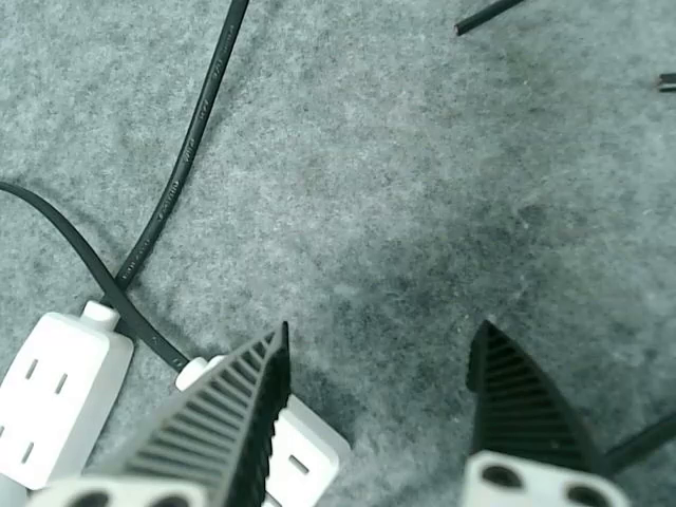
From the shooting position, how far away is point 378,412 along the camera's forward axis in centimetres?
14.9

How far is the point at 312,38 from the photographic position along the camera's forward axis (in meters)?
0.174

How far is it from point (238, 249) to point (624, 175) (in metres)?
0.127

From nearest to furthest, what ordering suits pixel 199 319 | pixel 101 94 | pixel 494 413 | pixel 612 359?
pixel 494 413 < pixel 612 359 < pixel 199 319 < pixel 101 94

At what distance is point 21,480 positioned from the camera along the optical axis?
14.2 centimetres

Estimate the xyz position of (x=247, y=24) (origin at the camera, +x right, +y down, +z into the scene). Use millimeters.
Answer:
(-33, -87, 180)

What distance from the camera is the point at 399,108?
164 mm

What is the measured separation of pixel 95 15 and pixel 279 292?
0.138m

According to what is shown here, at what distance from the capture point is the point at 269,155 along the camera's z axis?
0.557ft

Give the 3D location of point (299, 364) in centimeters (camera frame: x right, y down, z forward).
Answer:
(-1.2, 3.6, 15.6)

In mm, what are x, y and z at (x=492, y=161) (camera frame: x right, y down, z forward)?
(51, -30, 155)

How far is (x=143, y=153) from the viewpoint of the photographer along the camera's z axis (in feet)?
0.585

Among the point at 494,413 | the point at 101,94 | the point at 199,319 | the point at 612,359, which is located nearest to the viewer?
the point at 494,413

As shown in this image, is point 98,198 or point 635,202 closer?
point 635,202

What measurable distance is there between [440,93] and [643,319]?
0.309 ft

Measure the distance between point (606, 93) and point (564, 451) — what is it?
12.0 centimetres

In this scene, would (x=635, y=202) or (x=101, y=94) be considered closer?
(x=635, y=202)

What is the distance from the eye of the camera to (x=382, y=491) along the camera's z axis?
145 mm

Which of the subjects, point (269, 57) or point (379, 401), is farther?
point (269, 57)

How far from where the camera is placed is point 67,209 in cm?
18.0

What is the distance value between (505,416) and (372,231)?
3.21 inches

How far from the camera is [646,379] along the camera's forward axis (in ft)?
0.447

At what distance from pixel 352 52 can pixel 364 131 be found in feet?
0.100
